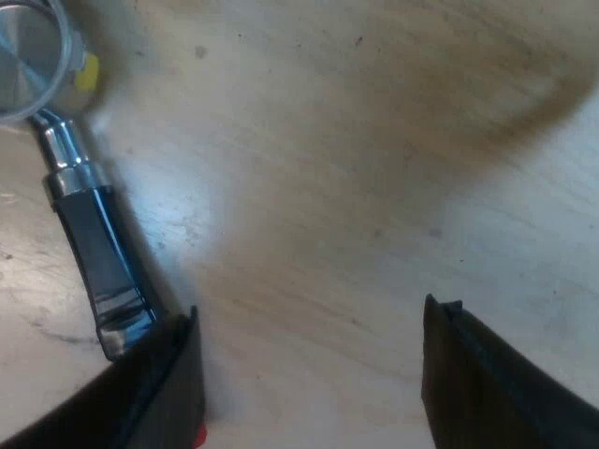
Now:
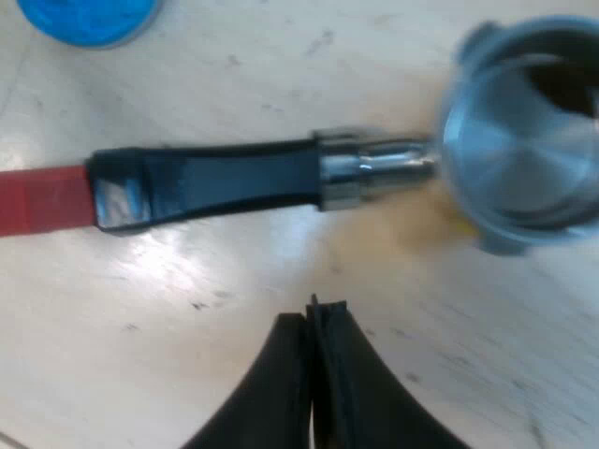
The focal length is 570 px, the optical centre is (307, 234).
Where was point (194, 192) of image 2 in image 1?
out of view
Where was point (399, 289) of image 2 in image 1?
out of view
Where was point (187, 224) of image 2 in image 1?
out of view
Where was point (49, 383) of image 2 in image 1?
out of view
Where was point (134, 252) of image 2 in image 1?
out of view
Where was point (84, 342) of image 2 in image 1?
out of view
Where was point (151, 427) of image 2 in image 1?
out of view
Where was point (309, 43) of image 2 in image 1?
out of view
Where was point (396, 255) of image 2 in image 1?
out of view
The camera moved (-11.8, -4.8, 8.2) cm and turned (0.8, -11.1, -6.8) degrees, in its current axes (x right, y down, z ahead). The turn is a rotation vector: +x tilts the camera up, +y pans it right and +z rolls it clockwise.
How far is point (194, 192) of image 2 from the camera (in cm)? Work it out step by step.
In image 1: out of view, so can't triangulate
Depth ≈ 17.6 cm
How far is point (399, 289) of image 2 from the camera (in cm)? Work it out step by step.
In image 1: out of view, so can't triangulate
Depth ≈ 19.8 cm
